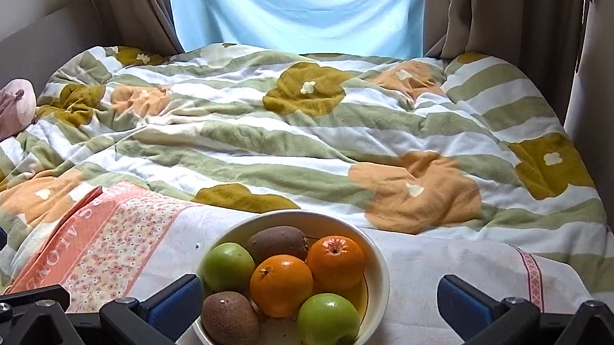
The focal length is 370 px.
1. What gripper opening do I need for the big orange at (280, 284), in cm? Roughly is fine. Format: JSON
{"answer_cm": 6}
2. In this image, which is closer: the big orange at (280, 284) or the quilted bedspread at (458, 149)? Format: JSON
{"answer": "big orange"}
